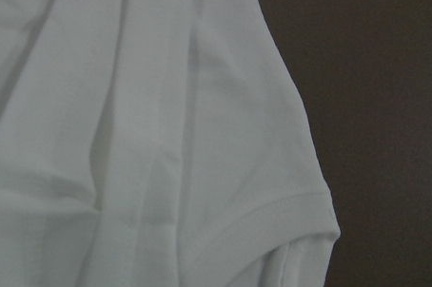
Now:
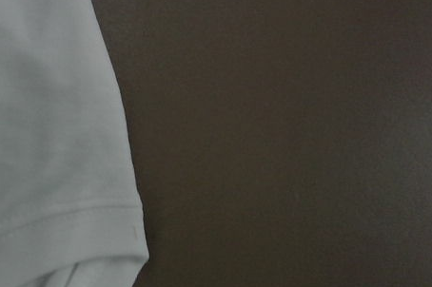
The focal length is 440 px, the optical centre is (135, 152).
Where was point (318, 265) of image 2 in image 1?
out of view
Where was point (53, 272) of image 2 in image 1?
[276, 249]
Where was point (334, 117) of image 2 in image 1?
out of view
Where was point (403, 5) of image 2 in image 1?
out of view
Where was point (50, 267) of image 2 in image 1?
[274, 244]
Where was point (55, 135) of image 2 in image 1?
[262, 139]
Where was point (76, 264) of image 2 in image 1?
[290, 242]
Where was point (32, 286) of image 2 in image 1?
[263, 260]
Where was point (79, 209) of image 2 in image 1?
[287, 197]
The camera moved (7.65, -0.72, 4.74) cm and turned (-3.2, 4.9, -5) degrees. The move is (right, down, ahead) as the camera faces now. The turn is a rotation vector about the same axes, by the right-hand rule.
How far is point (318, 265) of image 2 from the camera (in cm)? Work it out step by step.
In image 1: out of view, so can't triangulate
Depth ≈ 25.0 cm
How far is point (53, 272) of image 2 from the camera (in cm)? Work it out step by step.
In image 1: (276, 249)
Lens distortion: small
Without the rotation = (276, 249) rotated by (3.2, -4.9, 5) degrees = (227, 232)
Disparity in x = 227 − 53 = 174 px
Pixels from centre = 227 − 135 = 92 px
Depth = (focal length × move right − pixels from centre × move ahead) ÷ disparity = (440 × 7.65 − 92 × 4.74) ÷ 174 = (3366 − 436.08) ÷ 174 = 2929.92 ÷ 174 = 16.8 cm
